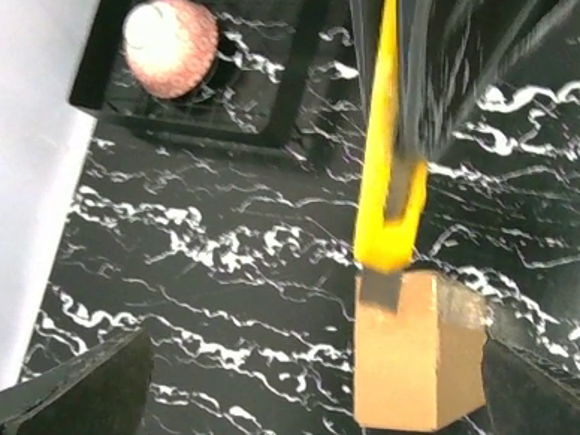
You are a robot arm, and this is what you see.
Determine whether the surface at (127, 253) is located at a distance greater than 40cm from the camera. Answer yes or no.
yes
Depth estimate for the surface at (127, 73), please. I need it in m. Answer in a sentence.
In this image, the depth of the surface at (127, 73) is roughly 0.756m.
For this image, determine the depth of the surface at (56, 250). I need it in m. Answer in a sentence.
The surface at (56, 250) sits 0.775m from the camera.
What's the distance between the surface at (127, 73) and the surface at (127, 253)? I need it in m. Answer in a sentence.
The distance from the surface at (127, 73) to the surface at (127, 253) is 0.227m.
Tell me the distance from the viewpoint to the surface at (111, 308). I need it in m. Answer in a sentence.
The surface at (111, 308) is at a depth of 0.706m.
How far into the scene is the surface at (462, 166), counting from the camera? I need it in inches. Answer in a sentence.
In camera coordinates, the surface at (462, 166) has a depth of 21.1in.
